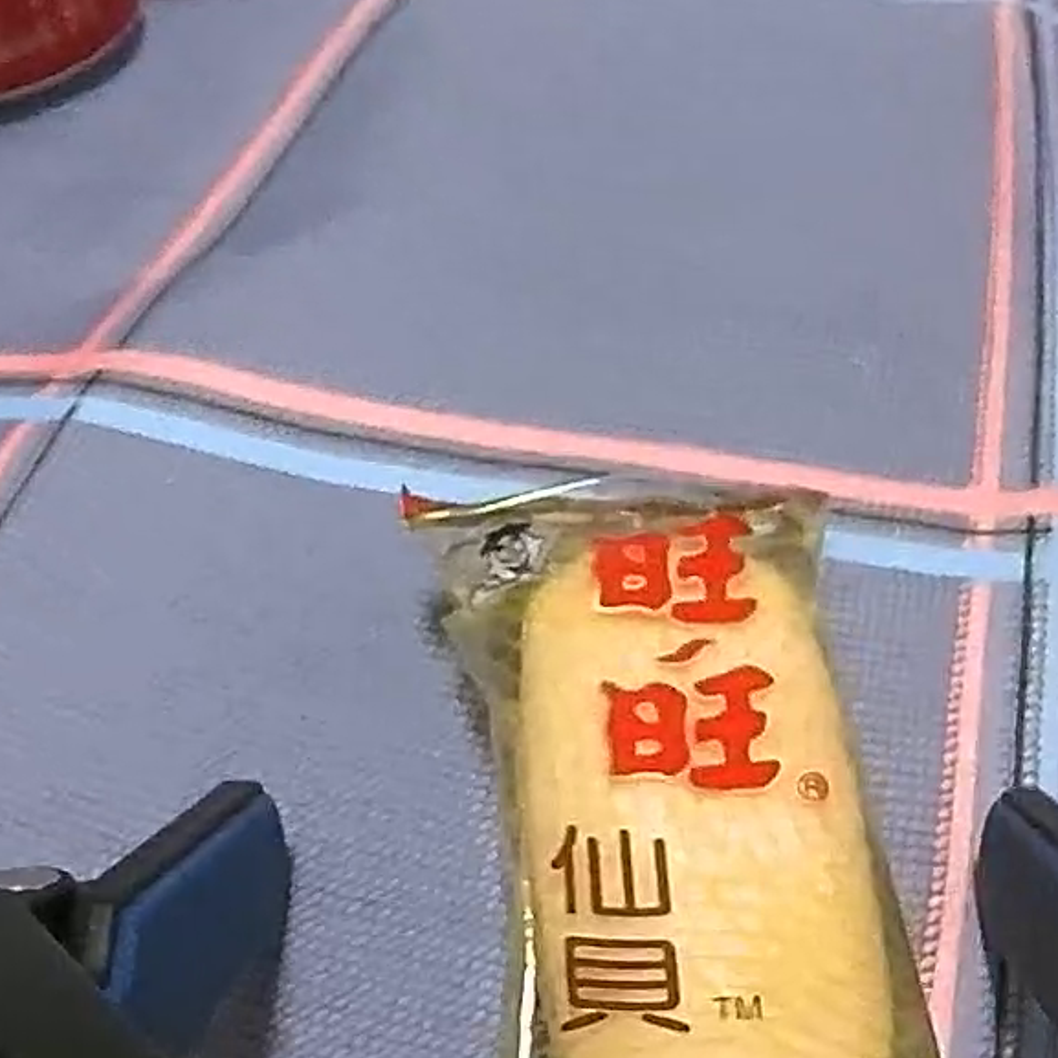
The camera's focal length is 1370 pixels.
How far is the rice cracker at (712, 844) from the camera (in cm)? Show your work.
Actual span ≈ 3.9 cm
Endpoints: (510, 881), (871, 816)
Apparent span = √((871 − 510)² + (881 − 816)²) = 367 px
Distance from the camera = focal length × actual span ÷ apparent span = 1370 × 3.9 ÷ 367 = 14.6 cm
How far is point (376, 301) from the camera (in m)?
0.23
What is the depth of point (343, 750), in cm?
16.9
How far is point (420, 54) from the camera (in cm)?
29.0
